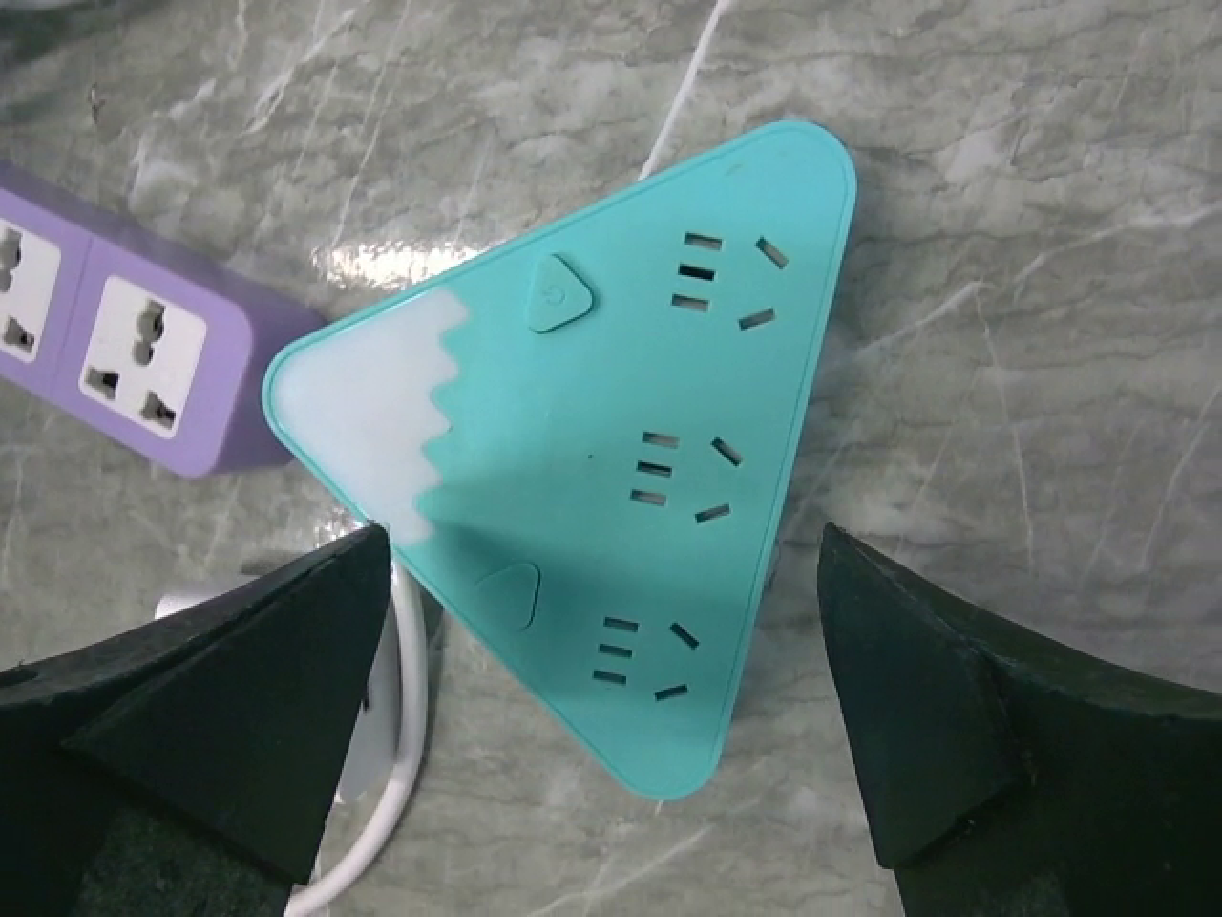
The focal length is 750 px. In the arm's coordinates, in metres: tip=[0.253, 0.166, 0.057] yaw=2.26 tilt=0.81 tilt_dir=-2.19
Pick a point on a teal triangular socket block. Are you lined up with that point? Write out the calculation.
Teal triangular socket block: at (579, 482)
Spot straight below the gripper: (616, 535)
Error right in the image ≈ -0.007 m
Error up in the image ≈ 0.011 m
Image right, in the arm's axes = (cos(yaw), sin(yaw)) = (cos(2.26), sin(2.26)) = (-0.636, 0.772)
Image up, in the arm's axes = (-sin(yaw), cos(yaw)) = (-0.772, -0.636)
Move = error right * image right + error up * image up = -0.007 * (-0.636, 0.772) + 0.011 * (-0.772, -0.636) = (-0.004, -0.012) m
Target = tip + move = (0.253, 0.166) + (-0.004, -0.012) = (0.249, 0.154) m
Length of the move = sqrt((-0.004)^2 + (-0.012)^2) = 0.013 m
Lined up (within 0.02 m)? 0.013 < 0.02, so yes
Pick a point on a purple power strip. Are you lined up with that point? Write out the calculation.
Purple power strip: at (218, 434)
Spot straight below the gripper: (616, 535)
Error right in the image ≈ -0.107 m
Error up in the image ≈ 0.020 m
Image right, in the arm's axes = (cos(yaw), sin(yaw)) = (cos(2.26), sin(2.26)) = (-0.636, 0.772)
Image up, in the arm's axes = (-sin(yaw), cos(yaw)) = (-0.772, -0.636)
Move = error right * image right + error up * image up = -0.107 * (-0.636, 0.772) + 0.020 * (-0.772, -0.636) = (0.053, -0.095) m
Target = tip + move = (0.253, 0.166) + (0.053, -0.095) = (0.306, 0.071) m
Length of the move = sqrt(0.053^2 + (-0.095)^2) = 0.109 m
Lined up (within 0.02 m)? 0.109 >= 0.02, so no
